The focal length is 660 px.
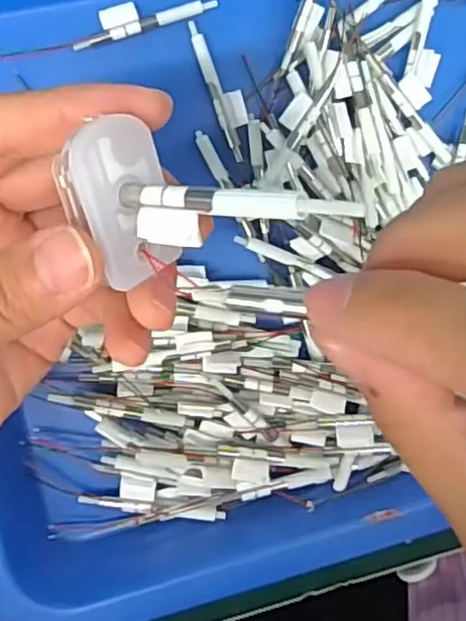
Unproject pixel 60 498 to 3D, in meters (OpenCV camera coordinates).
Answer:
(-0.071, 0.075, 0.290)

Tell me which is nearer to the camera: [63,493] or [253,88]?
[253,88]

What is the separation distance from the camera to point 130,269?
0.15 meters

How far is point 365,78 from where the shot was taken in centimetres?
25.7

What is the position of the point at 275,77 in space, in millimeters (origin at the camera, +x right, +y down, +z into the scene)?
(18, -98, 261)

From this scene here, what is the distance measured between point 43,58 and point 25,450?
0.16 m

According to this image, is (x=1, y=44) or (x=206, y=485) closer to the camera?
(x=1, y=44)

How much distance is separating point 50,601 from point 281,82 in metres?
0.22

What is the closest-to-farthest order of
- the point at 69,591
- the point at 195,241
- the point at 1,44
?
the point at 195,241 < the point at 1,44 < the point at 69,591

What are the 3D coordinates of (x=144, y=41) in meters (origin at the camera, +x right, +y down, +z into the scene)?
(-0.036, -0.110, 0.254)

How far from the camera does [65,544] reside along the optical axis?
28.8cm

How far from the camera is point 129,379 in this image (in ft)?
0.90

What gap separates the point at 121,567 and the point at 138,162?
0.640ft

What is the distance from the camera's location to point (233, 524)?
29.1 cm

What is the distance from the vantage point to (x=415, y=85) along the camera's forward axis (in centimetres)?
26.0

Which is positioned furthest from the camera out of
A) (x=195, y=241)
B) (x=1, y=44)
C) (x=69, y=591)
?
(x=69, y=591)

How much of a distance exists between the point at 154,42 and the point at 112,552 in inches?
8.20

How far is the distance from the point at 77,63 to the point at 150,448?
6.21 inches

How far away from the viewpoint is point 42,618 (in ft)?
0.87

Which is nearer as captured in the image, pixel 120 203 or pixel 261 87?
pixel 120 203

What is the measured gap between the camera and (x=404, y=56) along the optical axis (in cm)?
26.4

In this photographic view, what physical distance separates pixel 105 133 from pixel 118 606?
0.20 metres

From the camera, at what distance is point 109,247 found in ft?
0.47
